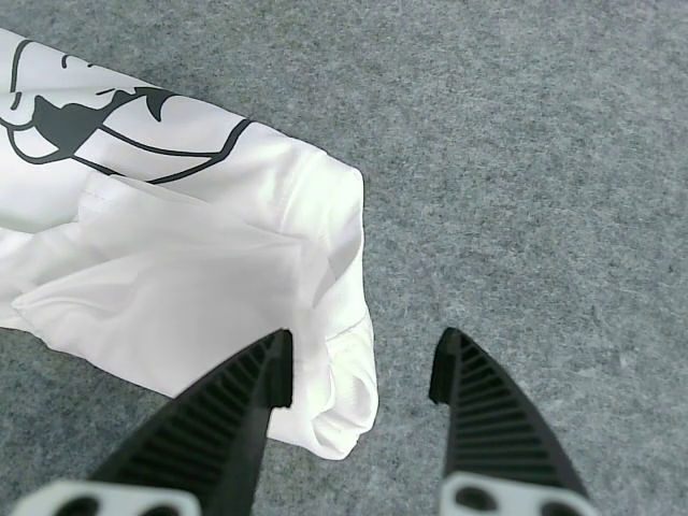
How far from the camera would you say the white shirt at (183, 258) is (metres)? 0.174 metres.
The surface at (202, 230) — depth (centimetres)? 17.7 centimetres.
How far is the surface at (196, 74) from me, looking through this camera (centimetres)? 25.5 centimetres.
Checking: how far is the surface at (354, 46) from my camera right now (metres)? 0.261 metres.
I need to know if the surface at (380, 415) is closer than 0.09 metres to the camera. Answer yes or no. No.
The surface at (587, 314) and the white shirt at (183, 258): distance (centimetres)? 17.3 centimetres.
